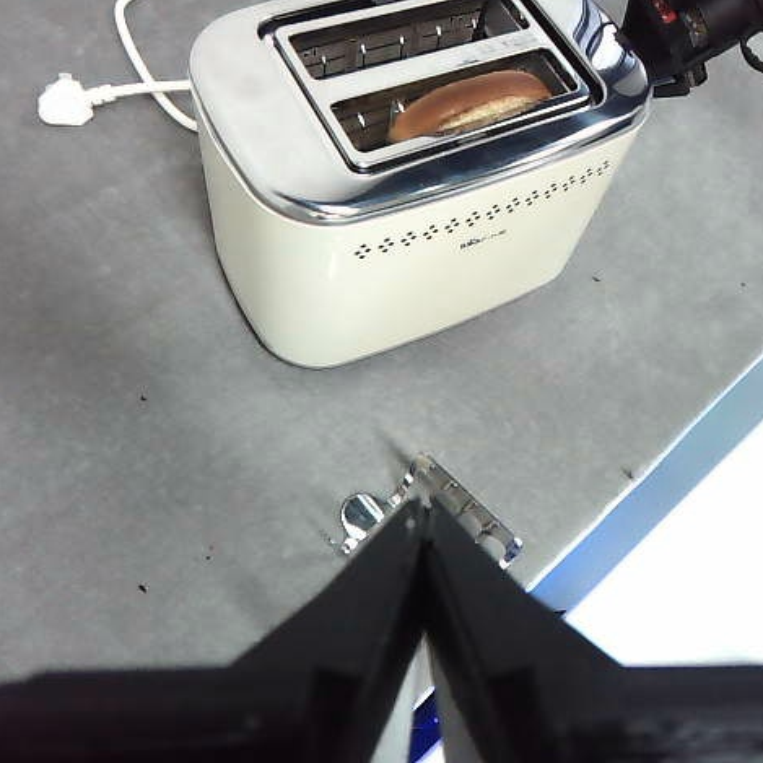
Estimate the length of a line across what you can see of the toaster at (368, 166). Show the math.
True size ≈ 25.9 cm
Opposite edges: (211, 206), (650, 96)
Apparent size = sqrt((650 - 211)^2 + (206 - 96)^2) = 453 px
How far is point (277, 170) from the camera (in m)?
0.353
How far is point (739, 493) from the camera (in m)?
0.519
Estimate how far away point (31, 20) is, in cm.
61.3
